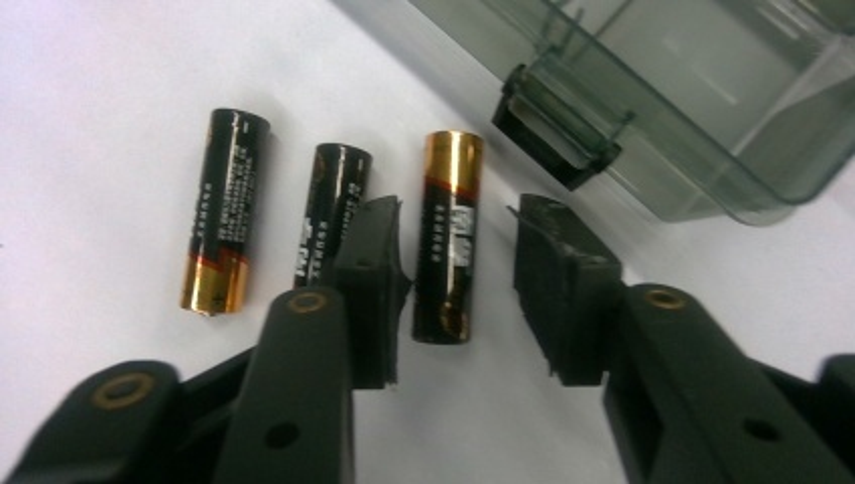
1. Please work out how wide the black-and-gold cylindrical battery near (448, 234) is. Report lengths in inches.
0.5 in
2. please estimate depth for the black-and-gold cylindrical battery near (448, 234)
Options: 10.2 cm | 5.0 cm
10.2 cm
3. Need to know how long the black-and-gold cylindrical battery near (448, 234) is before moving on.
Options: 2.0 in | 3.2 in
2.0 in
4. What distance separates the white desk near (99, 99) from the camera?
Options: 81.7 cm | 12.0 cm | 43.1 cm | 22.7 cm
12.0 cm
